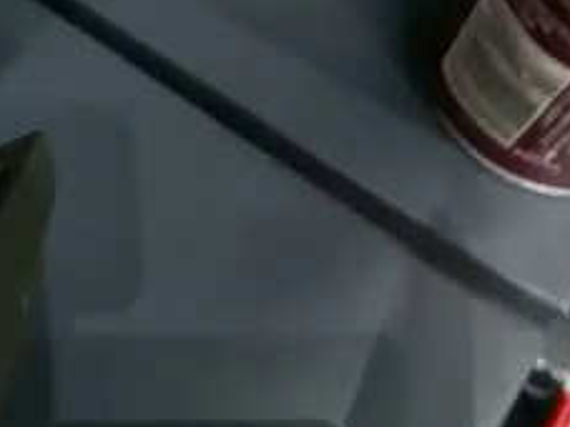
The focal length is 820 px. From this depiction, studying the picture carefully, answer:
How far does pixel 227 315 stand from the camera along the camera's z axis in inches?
6.88

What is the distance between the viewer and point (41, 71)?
0.189 meters

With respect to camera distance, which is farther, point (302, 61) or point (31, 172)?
point (302, 61)

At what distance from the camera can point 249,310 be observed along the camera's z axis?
17.5 cm

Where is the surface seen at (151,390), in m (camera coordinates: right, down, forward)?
(-0.027, 0.036, 0.168)

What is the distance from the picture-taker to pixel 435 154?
0.192 meters

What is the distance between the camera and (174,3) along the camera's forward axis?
0.198 metres

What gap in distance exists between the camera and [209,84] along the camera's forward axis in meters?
0.192

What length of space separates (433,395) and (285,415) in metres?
0.031

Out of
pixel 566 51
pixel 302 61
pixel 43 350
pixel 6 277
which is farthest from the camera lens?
pixel 302 61

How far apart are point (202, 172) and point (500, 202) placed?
6.8 centimetres

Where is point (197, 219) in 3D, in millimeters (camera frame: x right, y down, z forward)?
(-19, 1, 181)

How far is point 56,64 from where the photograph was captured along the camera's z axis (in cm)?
19.0

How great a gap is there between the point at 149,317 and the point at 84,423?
24 mm

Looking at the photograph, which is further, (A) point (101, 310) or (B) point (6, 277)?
(A) point (101, 310)

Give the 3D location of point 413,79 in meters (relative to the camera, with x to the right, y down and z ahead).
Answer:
(0.031, -0.032, 0.198)

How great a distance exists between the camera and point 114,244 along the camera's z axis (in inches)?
6.98

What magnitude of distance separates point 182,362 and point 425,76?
0.289ft

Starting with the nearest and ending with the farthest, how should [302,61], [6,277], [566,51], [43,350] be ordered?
[6,277]
[566,51]
[43,350]
[302,61]

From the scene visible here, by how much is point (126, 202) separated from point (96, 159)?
0.012 metres

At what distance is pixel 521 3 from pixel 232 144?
71mm

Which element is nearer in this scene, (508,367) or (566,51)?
(566,51)

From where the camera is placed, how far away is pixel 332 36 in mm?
199
